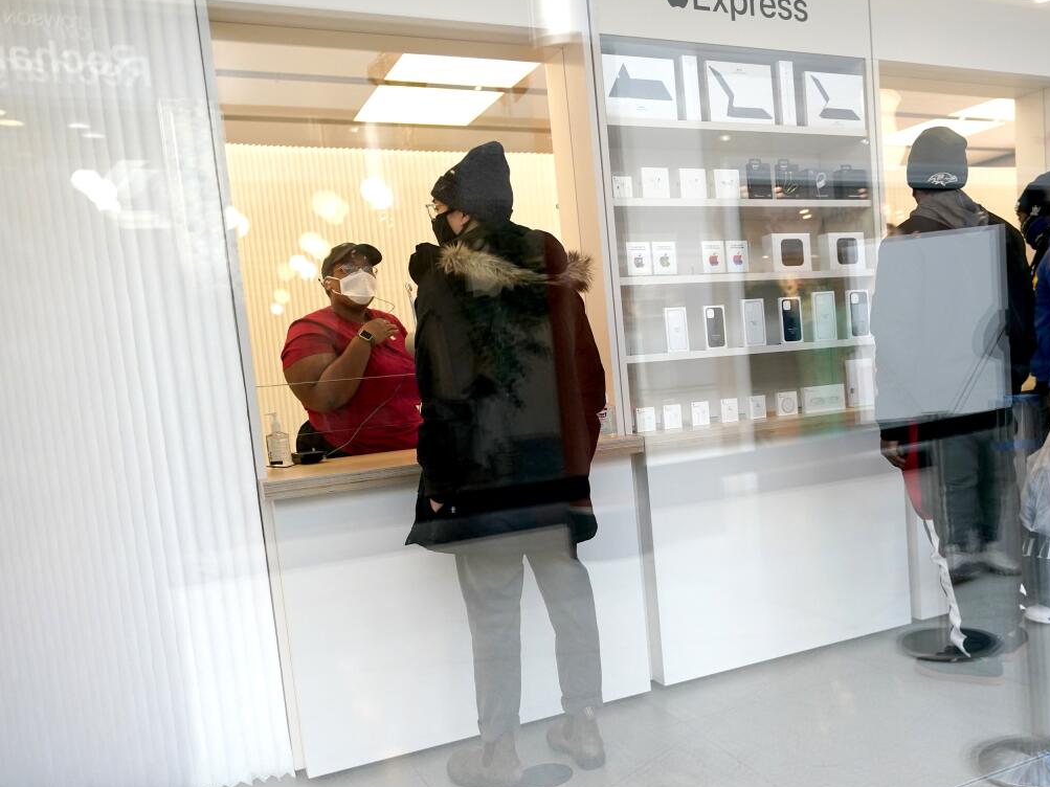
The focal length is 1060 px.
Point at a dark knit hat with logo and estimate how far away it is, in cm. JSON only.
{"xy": [478, 184], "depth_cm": 301.4}
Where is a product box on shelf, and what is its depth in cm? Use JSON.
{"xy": [640, 87], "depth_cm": 332.7}
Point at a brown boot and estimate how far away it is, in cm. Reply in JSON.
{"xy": [489, 767], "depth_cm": 313.9}
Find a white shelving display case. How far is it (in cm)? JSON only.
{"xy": [761, 212], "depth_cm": 345.0}
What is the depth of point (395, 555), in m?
3.01
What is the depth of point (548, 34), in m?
3.17
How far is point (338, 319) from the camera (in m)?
2.83
